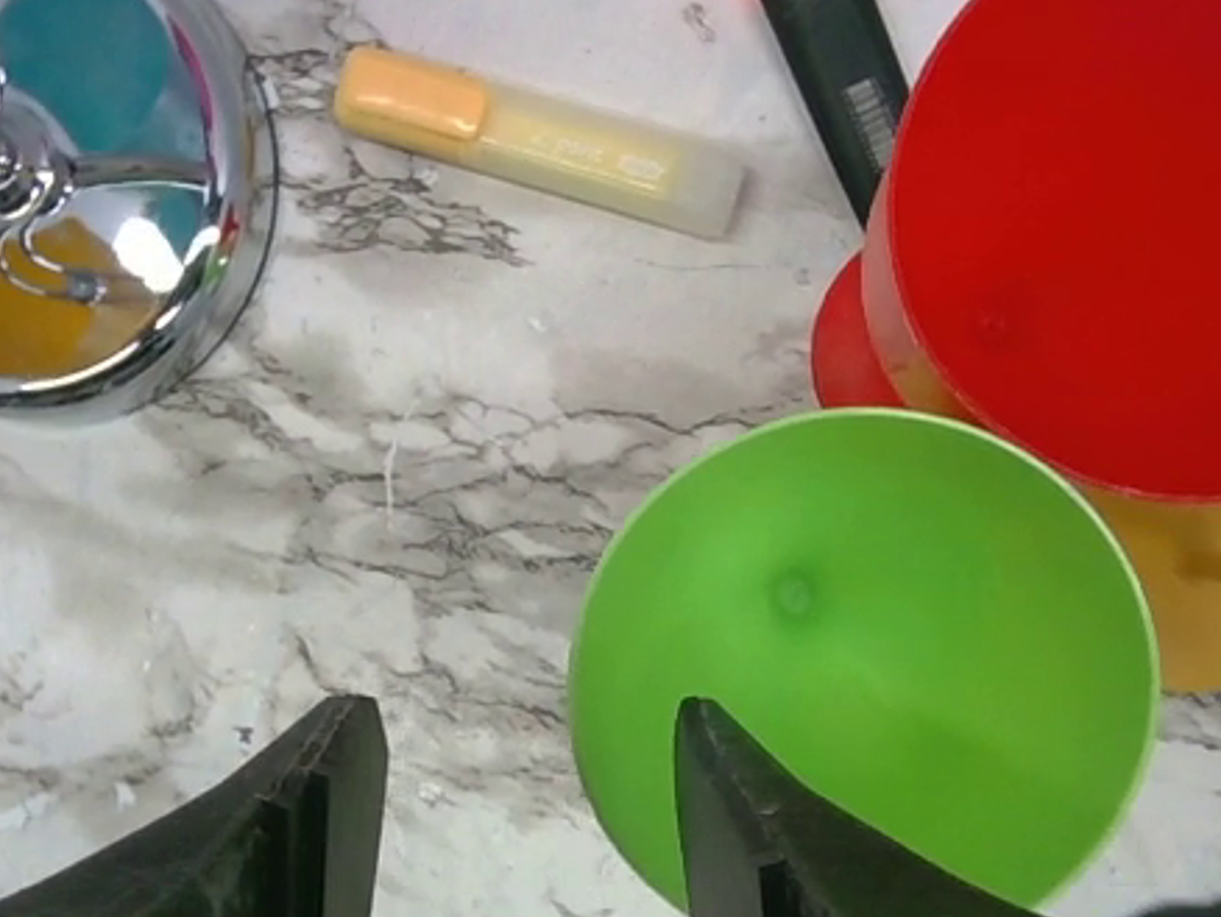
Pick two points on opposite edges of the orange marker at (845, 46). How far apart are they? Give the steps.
True span ≈ 2.7 cm
Edges: (790, 68), (888, 30)
Apparent span = sqrt((888 - 790)^2 + (68 - 30)^2) = 105 px
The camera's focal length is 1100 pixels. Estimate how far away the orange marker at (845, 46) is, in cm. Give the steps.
Depth = focal length * true span / apparent span = 1100 * 2.7 / 105 = 28.3 cm
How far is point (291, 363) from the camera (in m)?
0.332
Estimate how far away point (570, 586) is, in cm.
32.9
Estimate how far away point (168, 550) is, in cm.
34.3
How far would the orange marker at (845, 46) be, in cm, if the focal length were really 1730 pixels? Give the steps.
Depth = focal length * true span / apparent span = 1730 * 2.7 / 105 = 44.5 cm
